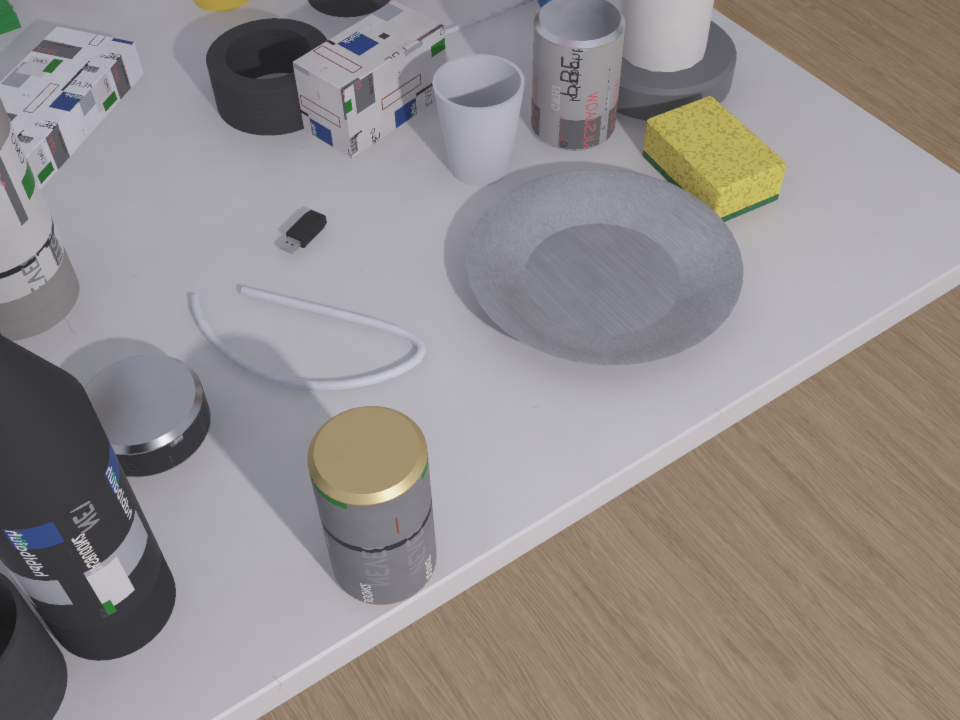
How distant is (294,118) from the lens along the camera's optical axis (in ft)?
3.129

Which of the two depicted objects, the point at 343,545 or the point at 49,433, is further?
the point at 343,545

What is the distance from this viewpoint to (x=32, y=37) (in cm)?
106.3

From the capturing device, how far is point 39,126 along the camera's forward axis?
3.006ft

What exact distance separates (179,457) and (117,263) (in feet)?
0.700

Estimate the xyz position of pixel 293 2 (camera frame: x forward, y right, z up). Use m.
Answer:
(1.096, -0.188, 0.360)

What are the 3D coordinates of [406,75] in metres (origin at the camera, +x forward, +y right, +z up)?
(0.937, -0.063, 0.245)

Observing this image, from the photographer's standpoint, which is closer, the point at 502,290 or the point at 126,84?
the point at 502,290

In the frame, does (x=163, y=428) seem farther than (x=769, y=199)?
No

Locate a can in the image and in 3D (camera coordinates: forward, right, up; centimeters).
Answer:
(150, 412), at (72.2, -21.9, -3.5)

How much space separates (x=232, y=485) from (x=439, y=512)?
14.0cm

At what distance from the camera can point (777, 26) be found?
8.819ft

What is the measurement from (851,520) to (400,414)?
53.70 inches

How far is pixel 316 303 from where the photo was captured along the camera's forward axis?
2.726 ft

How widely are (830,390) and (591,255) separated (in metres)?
1.237

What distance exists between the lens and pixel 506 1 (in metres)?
1.092

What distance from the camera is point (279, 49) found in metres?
1.000

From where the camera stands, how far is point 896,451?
1.871 metres
